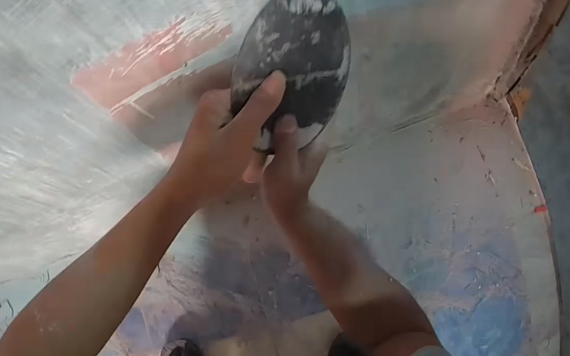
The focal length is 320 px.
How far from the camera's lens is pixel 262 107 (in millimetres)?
256

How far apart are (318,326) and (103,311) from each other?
49.8 centimetres

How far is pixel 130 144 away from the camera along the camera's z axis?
1.323 feet

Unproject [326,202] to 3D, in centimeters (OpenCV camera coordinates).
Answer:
(8.8, 4.9, 65.8)

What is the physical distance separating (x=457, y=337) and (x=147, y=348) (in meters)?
0.699

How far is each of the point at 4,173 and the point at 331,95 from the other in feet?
1.466

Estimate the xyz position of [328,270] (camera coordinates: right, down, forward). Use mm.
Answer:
(54, 105, 354)

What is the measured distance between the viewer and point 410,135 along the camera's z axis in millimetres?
669

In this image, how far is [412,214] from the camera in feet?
2.038

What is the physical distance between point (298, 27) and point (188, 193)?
161 millimetres

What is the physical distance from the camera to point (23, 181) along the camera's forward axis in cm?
35.9

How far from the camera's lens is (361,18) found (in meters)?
0.343

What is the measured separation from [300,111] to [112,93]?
0.686 ft

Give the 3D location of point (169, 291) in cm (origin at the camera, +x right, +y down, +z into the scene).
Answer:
(-25.5, 26.2, 65.8)

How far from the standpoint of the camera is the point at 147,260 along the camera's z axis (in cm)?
24.3

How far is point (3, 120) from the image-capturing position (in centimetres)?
25.2

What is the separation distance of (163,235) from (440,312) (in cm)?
57.4

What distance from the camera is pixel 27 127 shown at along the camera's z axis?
0.927ft
